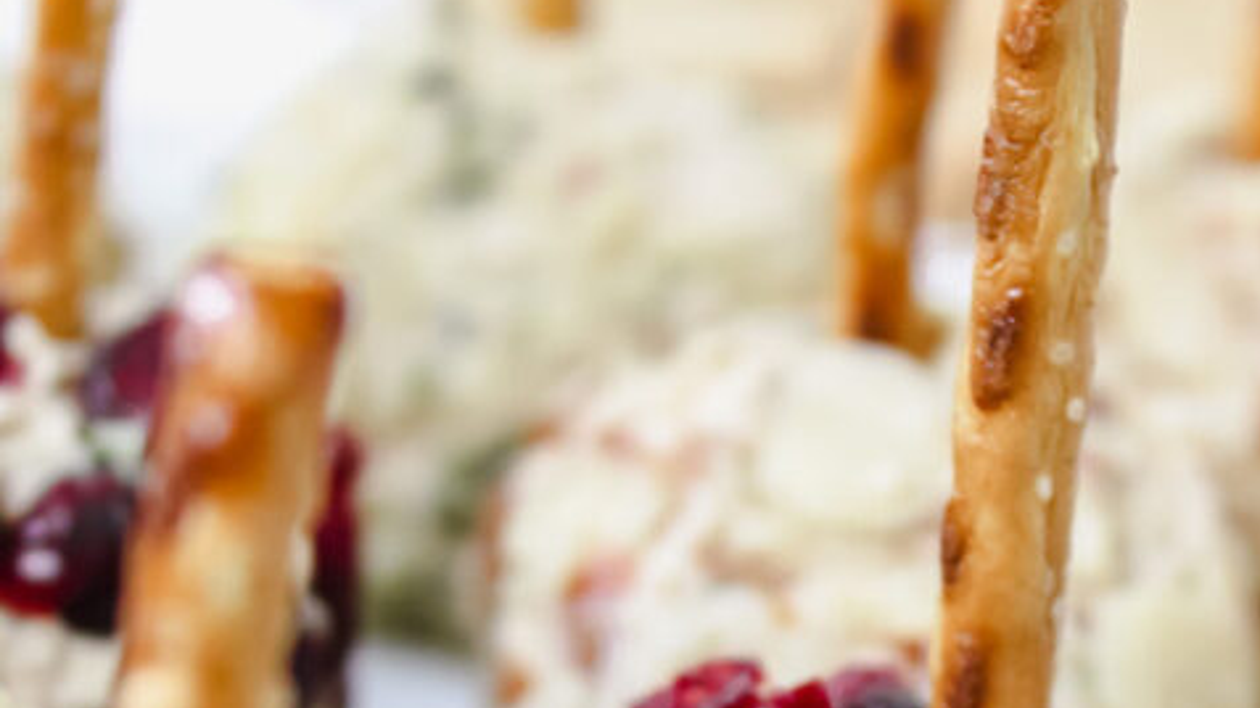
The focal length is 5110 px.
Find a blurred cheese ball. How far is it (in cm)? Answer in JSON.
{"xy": [851, 556], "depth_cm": 25.6}
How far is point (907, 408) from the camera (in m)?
0.26
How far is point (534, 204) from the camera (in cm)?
29.7
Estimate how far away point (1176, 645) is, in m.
0.26
